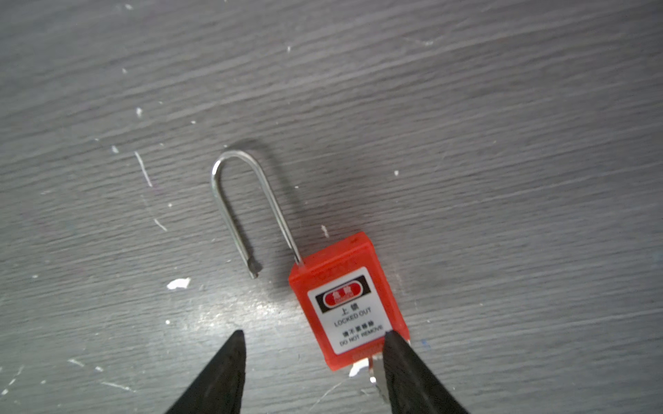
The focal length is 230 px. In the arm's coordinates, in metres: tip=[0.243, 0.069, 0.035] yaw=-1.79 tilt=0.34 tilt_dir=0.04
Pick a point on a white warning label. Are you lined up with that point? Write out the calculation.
White warning label: at (346, 302)
Where the gripper would land: (315, 330)
Offset right in the image ~ 0.014 m
Offset up in the image ~ 0.012 m
Image right, in the arm's axes = (cos(yaw), sin(yaw)) = (cos(-1.79), sin(-1.79)) = (-0.217, -0.976)
Image up, in the arm's axes = (-sin(yaw), cos(yaw)) = (0.976, -0.217)
Move = offset right * image right + offset up * image up = 0.014 * (-0.217, -0.976) + 0.012 * (0.976, -0.217) = (0.009, -0.016) m
New position = tip + move = (0.243, 0.069) + (0.009, -0.016) = (0.252, 0.053) m
Distance to move = sqrt(0.009**2 + (-0.016)**2) = 0.018 m
Lined up (within 0.02 m)? 0.018 < 0.02, so yes
